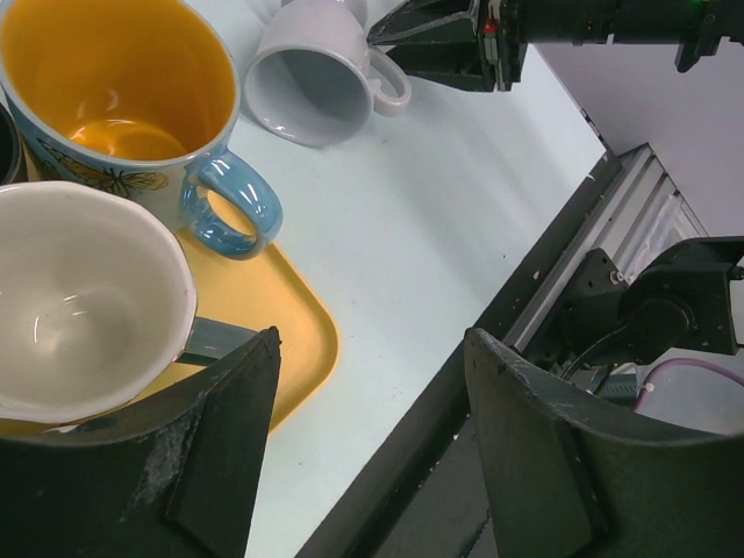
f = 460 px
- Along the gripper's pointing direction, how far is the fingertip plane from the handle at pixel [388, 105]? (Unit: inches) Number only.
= 8.7
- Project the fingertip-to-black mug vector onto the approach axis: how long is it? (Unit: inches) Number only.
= 2.5
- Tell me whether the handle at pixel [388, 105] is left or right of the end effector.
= right
